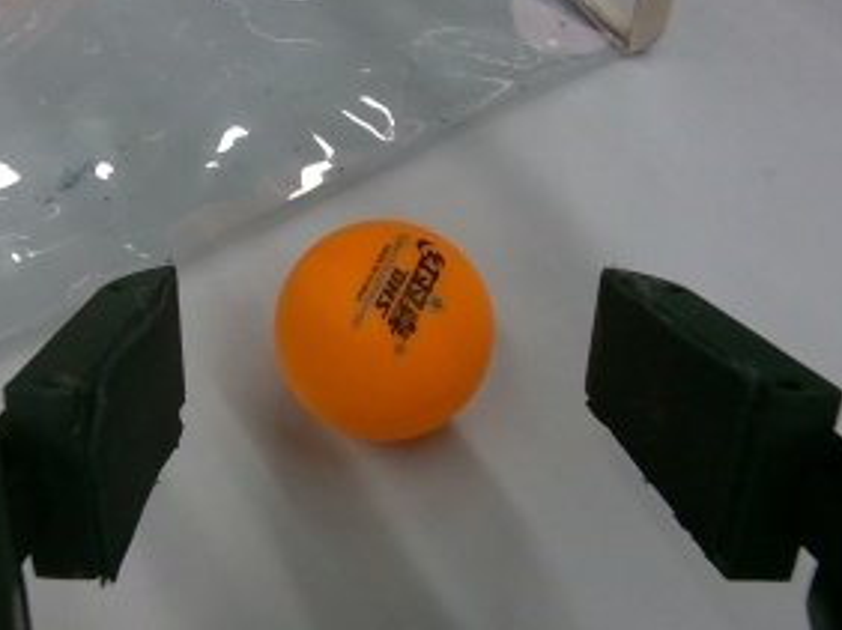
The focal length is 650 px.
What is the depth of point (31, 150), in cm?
16.1
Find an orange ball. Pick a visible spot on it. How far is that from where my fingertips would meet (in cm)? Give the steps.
Where the fingertips would meet: pixel (384, 308), depth ≈ 11.2 cm
Orange ball: pixel (386, 329), depth ≈ 10.1 cm
Forward = object depth - fingertip depth = 10.1 - 11.2 = -1.1 cm
Right of the fingertips ≈ -0.1 cm
Down from the fingertips ≈ 0.3 cm
Straight-line distance = √(forward² + right² + down²) = √((-1.1)² + (-0.1)² + 0.3²) = 1.1 cm
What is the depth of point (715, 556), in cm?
7.2
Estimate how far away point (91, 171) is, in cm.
15.9
